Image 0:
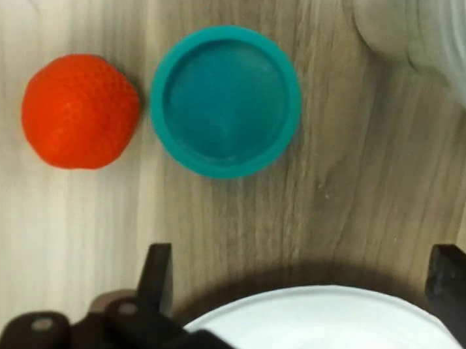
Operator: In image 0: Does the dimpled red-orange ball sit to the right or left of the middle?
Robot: left
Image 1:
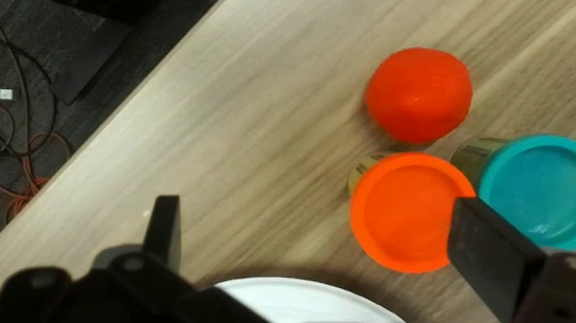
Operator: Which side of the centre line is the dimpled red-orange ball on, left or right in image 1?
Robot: right
